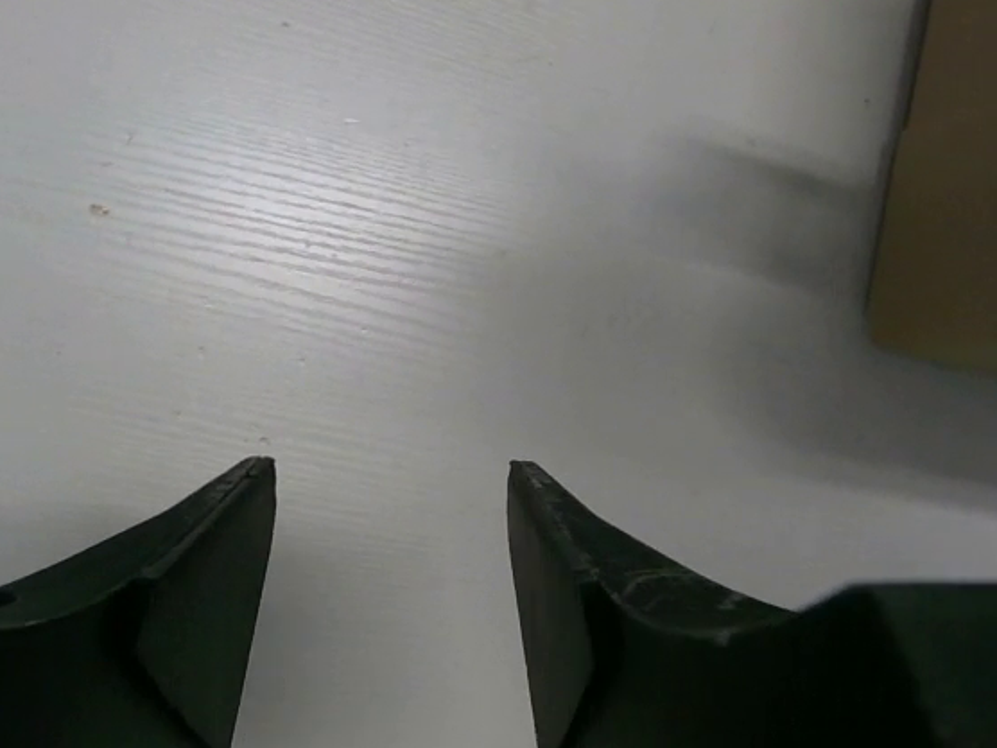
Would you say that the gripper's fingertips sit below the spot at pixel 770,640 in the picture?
No.
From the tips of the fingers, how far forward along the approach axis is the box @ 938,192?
179 mm.
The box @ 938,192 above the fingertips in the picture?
Yes.
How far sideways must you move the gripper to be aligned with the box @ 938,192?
Right 231 mm.
